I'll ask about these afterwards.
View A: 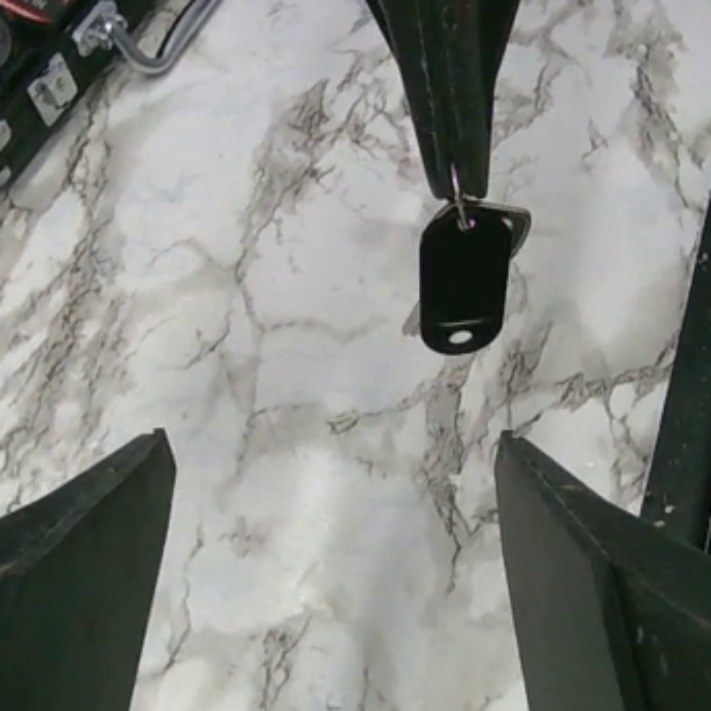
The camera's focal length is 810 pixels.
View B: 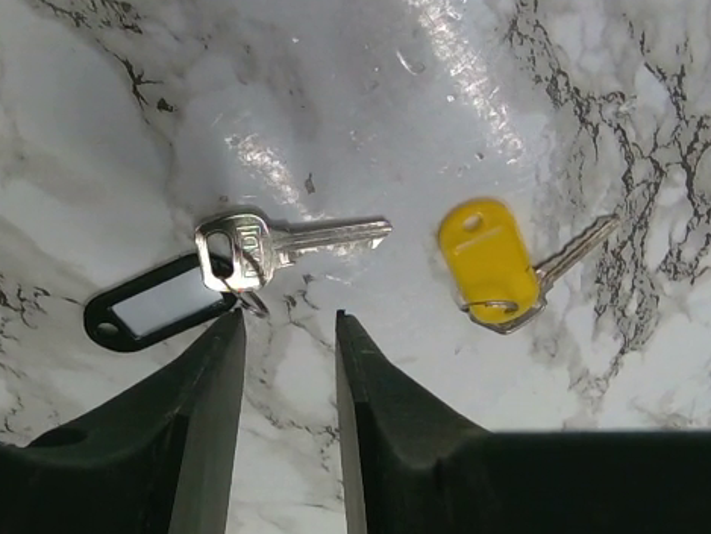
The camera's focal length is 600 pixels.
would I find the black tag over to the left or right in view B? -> Left
